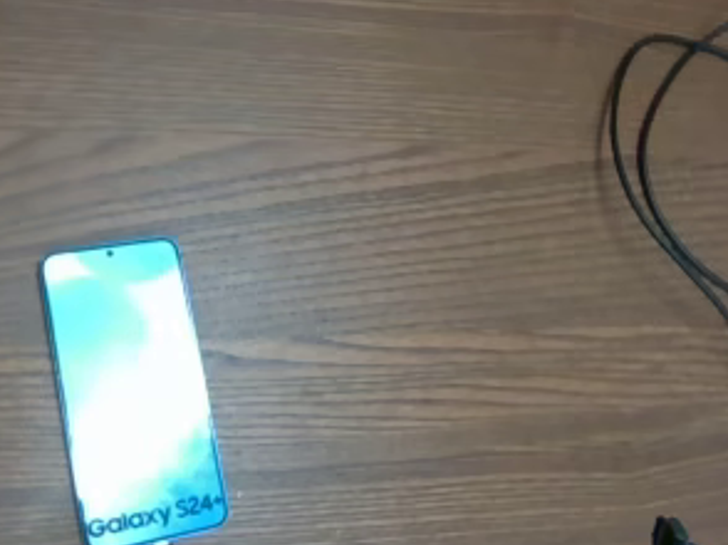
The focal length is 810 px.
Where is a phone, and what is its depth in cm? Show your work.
Position in the image: (117, 300)
Endpoints: (105, 246), (159, 541)
Span in pixels = sqrt((159 - 105)**2 + (541 - 246)**2) = 300 px
Physical span ~ 15.6 cm
Depth = focal length * physical span / span in pixels = 810 * 15.6 / 300 = 42.1 cm
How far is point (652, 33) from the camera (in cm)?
58.2
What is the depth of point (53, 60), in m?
0.457
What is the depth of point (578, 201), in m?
0.534
